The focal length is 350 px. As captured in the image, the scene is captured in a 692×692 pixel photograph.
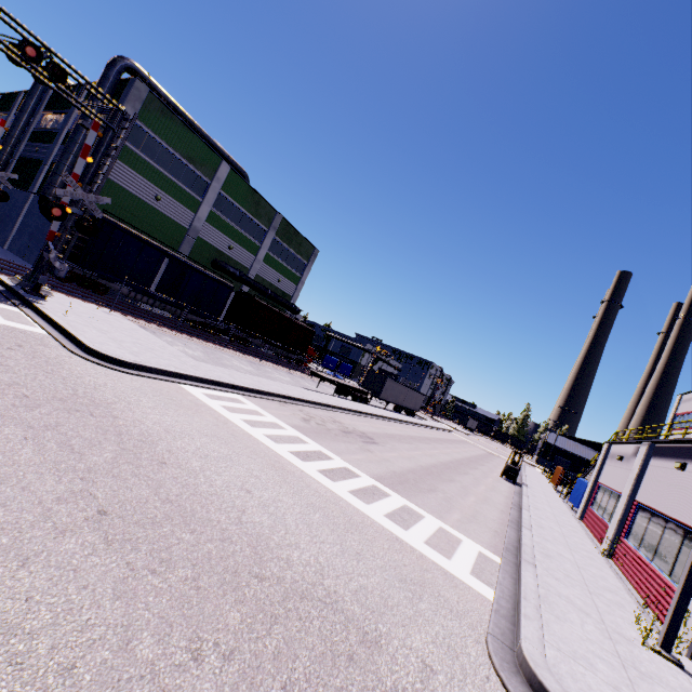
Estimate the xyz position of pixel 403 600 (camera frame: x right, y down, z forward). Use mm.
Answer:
(874, 3846, 5227)

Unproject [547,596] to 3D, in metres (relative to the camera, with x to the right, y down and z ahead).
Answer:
(4.13, 5.12, 7.08)

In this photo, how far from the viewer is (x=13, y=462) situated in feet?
14.6

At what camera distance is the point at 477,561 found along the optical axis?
314 inches

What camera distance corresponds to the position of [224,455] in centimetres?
756

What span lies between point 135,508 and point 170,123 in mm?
31382

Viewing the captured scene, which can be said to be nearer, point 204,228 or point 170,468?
point 170,468

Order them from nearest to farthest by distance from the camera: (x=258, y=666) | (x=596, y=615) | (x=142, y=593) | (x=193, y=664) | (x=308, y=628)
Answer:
(x=193, y=664), (x=258, y=666), (x=142, y=593), (x=308, y=628), (x=596, y=615)

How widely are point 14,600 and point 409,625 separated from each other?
440 cm

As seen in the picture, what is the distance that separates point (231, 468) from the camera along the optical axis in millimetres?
7086

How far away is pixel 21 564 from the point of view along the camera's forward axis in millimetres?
3164

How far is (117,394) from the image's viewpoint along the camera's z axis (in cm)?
834

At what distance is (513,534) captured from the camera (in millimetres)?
11352

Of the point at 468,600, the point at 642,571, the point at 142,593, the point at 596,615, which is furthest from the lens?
the point at 642,571

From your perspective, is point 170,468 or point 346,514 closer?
point 170,468

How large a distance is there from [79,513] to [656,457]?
59.3 feet

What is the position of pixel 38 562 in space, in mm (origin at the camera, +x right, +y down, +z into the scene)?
(-2896, 2041, 3258)

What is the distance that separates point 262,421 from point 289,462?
10.3 feet

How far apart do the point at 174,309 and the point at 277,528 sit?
25.1 m

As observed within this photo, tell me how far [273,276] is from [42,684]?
132ft

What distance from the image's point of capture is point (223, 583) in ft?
13.1

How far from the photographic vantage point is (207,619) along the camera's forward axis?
11.3 feet

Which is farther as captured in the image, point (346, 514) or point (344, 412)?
point (344, 412)
